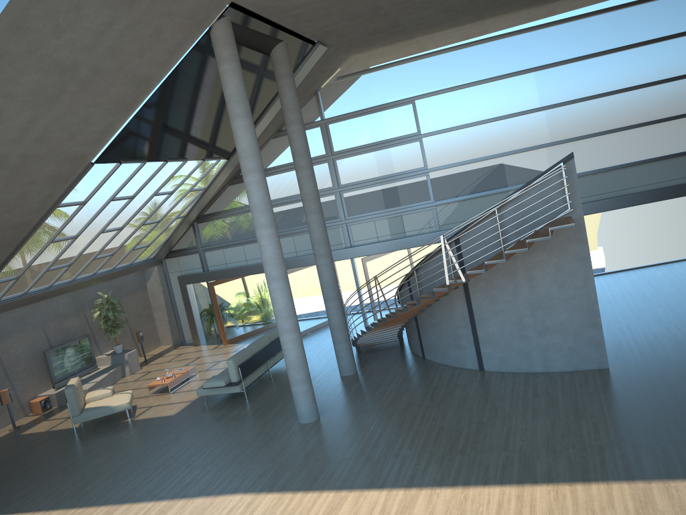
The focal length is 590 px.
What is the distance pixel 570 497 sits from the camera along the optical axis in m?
6.54

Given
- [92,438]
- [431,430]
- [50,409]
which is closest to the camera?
[431,430]

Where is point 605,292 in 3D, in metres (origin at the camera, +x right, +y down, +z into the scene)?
(6.53, 0.86, 14.80)

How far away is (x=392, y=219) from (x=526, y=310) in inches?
241

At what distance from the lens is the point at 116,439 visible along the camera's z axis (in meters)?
11.6

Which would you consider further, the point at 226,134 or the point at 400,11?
the point at 226,134

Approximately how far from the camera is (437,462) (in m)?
7.96

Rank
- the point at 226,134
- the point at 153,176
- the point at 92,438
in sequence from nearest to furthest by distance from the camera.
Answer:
the point at 92,438, the point at 153,176, the point at 226,134

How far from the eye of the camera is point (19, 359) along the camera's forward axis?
14.8 meters

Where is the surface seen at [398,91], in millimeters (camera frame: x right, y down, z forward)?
(1418, -4255, 15245)

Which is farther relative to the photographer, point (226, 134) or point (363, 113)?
point (363, 113)

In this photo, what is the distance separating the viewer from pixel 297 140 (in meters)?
12.0

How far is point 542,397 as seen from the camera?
30.5 feet

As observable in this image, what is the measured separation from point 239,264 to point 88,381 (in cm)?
517

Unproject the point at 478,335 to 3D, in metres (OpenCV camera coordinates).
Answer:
(2.50, 1.44, 10.96)

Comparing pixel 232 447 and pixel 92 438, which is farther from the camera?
pixel 92 438

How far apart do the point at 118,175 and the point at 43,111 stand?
11.0 feet

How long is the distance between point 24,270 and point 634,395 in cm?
1188

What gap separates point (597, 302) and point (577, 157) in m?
6.10

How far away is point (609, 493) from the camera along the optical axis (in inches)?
254

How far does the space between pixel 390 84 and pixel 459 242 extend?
6182 millimetres

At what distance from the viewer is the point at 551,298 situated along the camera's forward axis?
10.0 meters

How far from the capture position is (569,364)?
399 inches
